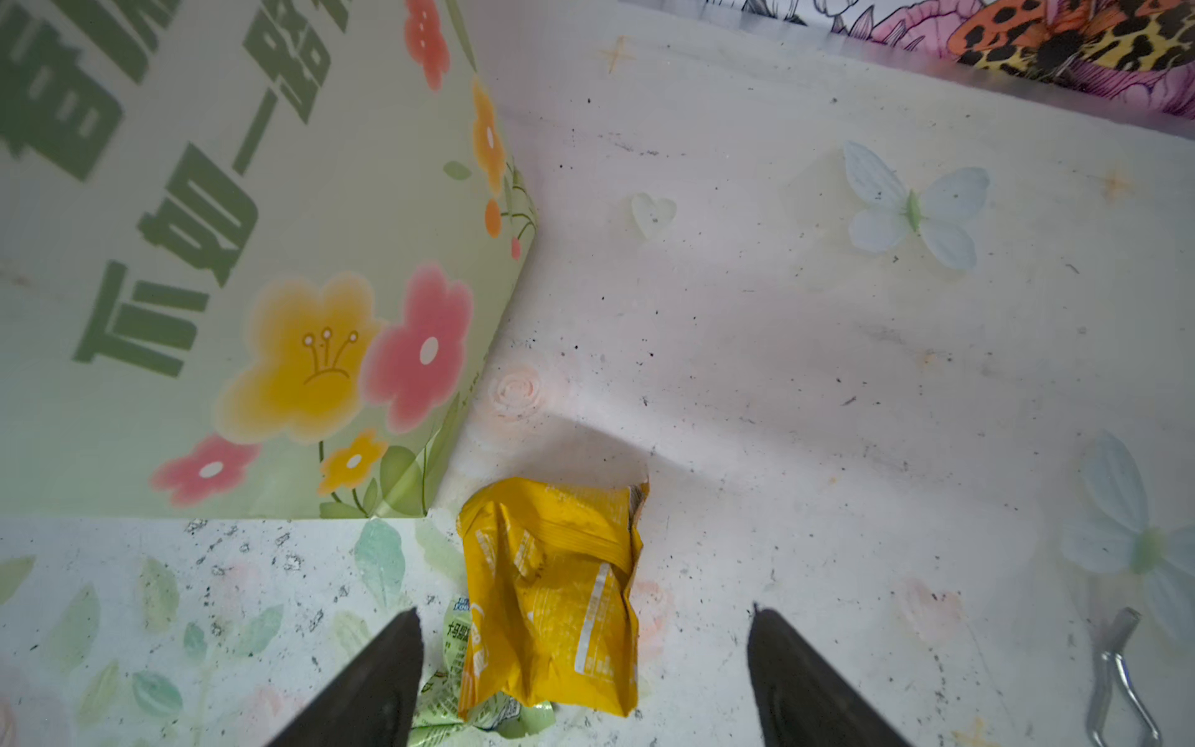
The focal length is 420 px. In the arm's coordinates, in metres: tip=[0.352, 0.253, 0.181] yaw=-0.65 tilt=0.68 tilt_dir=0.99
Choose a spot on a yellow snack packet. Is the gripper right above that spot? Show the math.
Yellow snack packet: pixel (554, 543)
Where the gripper would land: (592, 563)
Error right in the picture ≈ -0.018 m
Error up in the picture ≈ 0.007 m
Picture right, in the arm's axes = (cos(yaw), sin(yaw)) = (cos(-0.65), sin(-0.65)) = (0.796, -0.605)
Picture up, in the arm's axes = (-sin(yaw), cos(yaw)) = (0.605, 0.796)
Move = error right × picture right + error up × picture up = -0.018 × (0.796, -0.605) + 0.007 × (0.605, 0.796) = (-0.010, 0.016) m
New position = tip + move = (0.352, 0.253) + (-0.010, 0.016) = (0.342, 0.269) m
Distance to move = √((-0.010)² + 0.016²) = 0.019 m
Lined up (within 0.02 m)? 0.019 < 0.02, so yes
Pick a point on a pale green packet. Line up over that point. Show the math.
Pale green packet: pixel (500, 714)
Where the gripper would land: (592, 563)
Error right in the picture ≈ -0.051 m
Error up in the picture ≈ -0.080 m
Picture right, in the arm's axes = (cos(yaw), sin(yaw)) = (cos(-0.65), sin(-0.65)) = (0.796, -0.605)
Picture up, in the arm's axes = (-sin(yaw), cos(yaw)) = (0.605, 0.796)
Move = error right × picture right + error up × picture up = -0.051 × (0.796, -0.605) + (-0.080) × (0.605, 0.796) = (-0.089, -0.033) m
New position = tip + move = (0.352, 0.253) + (-0.089, -0.033) = (0.263, 0.220) m
Distance to move = √((-0.089)² + (-0.033)²) = 0.095 m
Lined up to begin with (within 0.02 m)? 0.095 ≥ 0.02, so no
